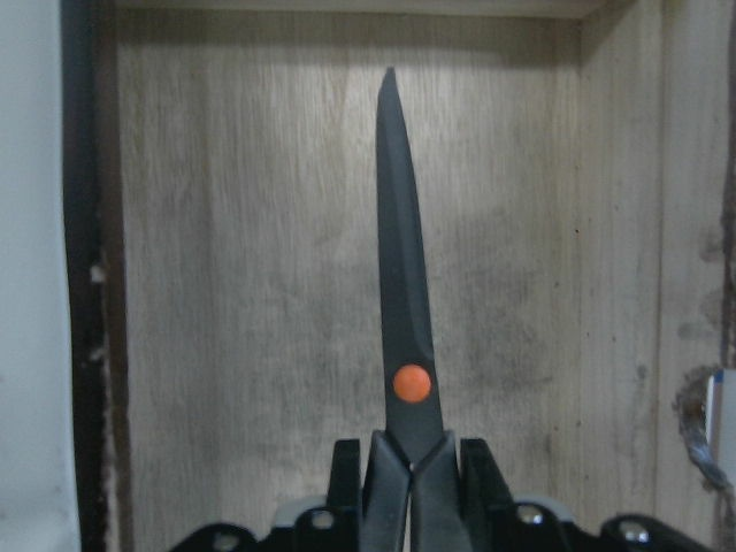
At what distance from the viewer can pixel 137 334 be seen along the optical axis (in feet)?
0.670

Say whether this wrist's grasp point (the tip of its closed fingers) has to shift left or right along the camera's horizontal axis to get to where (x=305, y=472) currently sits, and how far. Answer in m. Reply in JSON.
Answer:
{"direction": "left", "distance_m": 0.039}

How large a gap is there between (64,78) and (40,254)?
3.8 centimetres

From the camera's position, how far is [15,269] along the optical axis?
0.115m

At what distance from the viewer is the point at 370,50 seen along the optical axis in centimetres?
20.5

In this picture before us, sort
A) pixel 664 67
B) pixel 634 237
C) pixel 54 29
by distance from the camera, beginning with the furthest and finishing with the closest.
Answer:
pixel 634 237 → pixel 664 67 → pixel 54 29

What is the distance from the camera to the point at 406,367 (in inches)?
5.75

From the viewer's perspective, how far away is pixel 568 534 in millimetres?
112

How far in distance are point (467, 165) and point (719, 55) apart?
0.294 feet

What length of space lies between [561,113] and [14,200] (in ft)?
0.641

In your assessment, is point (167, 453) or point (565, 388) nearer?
point (167, 453)

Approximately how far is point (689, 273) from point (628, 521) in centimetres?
11.2

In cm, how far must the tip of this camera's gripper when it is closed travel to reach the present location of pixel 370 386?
6.3

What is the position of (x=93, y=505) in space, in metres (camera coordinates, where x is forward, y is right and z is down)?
(0.123, -0.064, 0.053)

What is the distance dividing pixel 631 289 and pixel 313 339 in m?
0.127

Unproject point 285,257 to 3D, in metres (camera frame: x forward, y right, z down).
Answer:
(0.210, -0.033, -0.008)

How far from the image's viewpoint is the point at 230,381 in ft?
0.695

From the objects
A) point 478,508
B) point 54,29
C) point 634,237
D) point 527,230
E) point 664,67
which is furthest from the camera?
point 527,230

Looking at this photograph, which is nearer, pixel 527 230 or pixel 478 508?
pixel 478 508

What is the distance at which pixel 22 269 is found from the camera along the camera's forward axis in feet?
0.377

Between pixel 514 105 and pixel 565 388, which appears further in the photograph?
pixel 565 388

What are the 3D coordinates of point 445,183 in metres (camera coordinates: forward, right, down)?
(0.217, 0.031, -0.038)

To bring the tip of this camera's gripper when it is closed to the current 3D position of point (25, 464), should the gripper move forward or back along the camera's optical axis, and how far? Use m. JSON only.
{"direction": "back", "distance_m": 0.041}

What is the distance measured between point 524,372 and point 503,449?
0.036m

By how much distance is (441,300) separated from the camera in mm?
223

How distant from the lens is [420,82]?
210mm

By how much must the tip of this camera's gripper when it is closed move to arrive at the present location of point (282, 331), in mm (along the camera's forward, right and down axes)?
(52, -47, -36)
